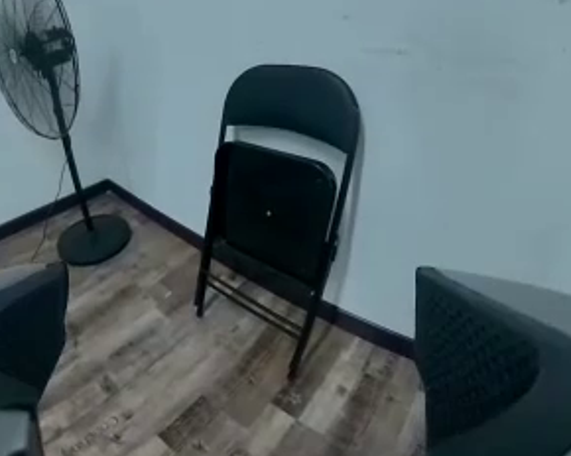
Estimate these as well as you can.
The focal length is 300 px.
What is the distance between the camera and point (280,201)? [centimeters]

88.6

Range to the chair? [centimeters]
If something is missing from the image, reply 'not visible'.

89.3

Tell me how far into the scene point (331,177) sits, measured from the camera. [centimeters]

77.5

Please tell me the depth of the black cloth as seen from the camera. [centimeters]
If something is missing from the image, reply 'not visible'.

not visible

